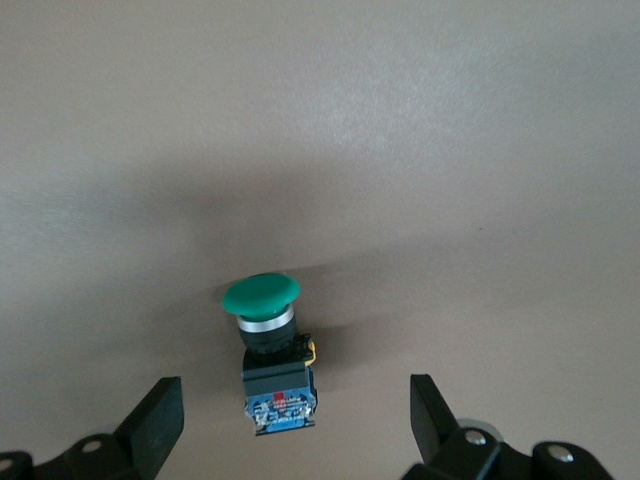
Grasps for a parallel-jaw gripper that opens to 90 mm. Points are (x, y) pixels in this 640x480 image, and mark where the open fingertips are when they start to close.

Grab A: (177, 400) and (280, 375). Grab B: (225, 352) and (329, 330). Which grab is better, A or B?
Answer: B

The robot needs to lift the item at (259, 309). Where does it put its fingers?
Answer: [[225, 356], [333, 336]]

